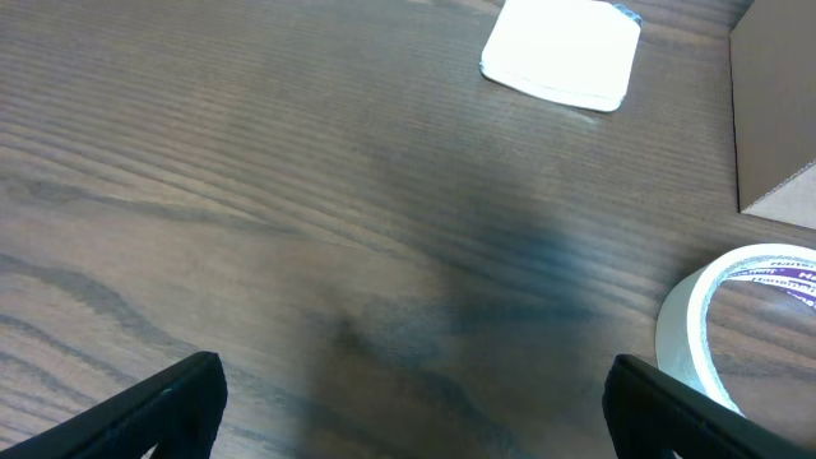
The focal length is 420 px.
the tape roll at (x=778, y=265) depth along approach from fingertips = 76 millimeters
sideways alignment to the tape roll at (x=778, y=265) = Right: 153 millimeters
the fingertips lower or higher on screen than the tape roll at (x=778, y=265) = Lower
